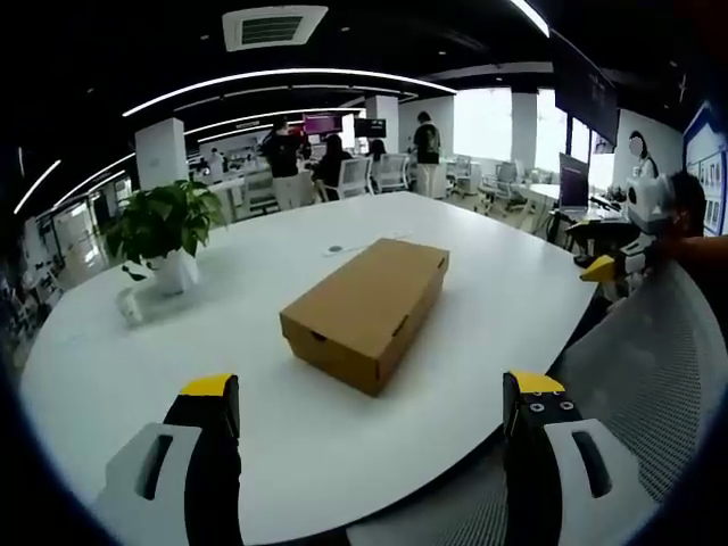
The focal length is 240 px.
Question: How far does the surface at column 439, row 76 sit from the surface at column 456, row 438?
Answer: Roughly 20.5 feet.

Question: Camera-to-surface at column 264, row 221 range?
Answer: Roughly 3.3 feet.

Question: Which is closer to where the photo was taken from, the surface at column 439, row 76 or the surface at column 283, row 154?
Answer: The surface at column 283, row 154.

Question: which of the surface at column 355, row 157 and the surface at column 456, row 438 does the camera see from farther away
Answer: The surface at column 355, row 157.

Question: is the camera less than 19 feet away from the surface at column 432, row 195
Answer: Yes.

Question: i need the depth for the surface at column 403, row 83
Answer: Roughly 16.0 feet.

